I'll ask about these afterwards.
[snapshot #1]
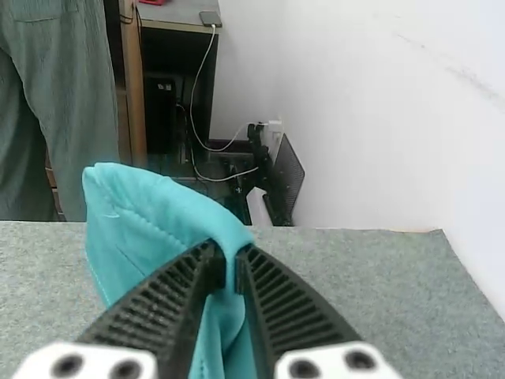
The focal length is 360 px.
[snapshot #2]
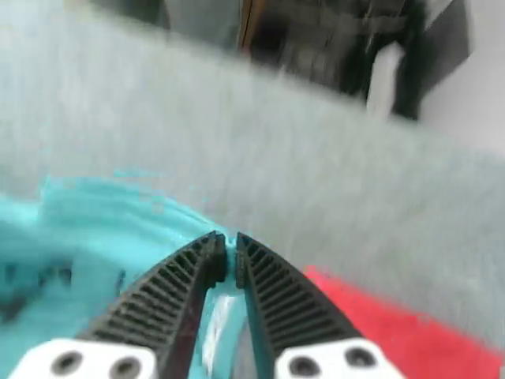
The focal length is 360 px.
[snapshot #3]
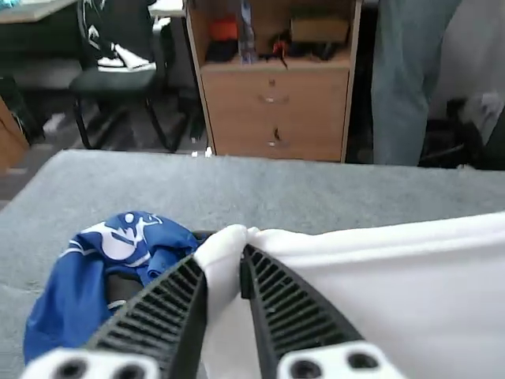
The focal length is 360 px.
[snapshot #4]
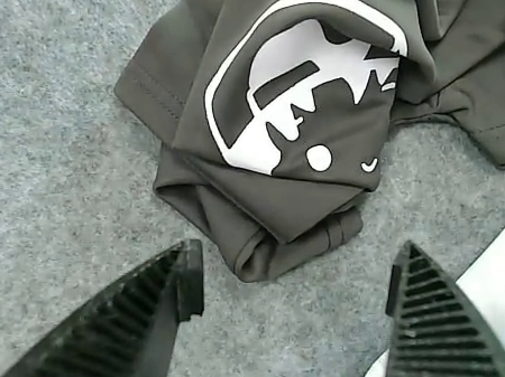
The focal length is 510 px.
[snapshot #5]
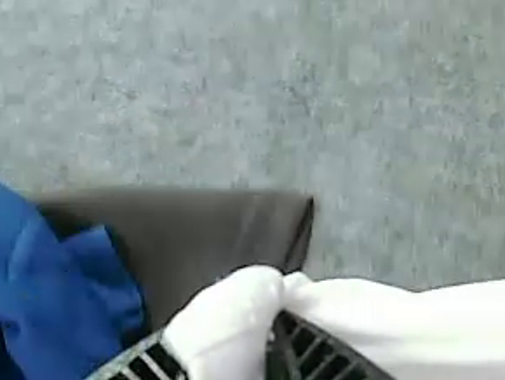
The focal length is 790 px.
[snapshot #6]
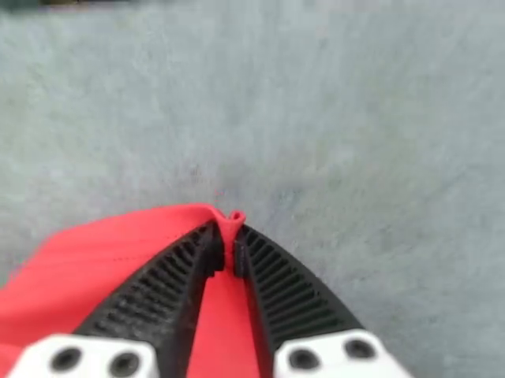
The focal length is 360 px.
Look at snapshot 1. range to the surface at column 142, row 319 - 8.9 centimetres
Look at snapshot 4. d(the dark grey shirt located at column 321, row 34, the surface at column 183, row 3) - 6.8 centimetres
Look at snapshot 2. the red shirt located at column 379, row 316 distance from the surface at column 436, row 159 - 17.2 centimetres
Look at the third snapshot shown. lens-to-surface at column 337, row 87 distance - 119.1 centimetres
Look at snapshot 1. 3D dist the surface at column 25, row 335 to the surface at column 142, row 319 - 40.7 centimetres
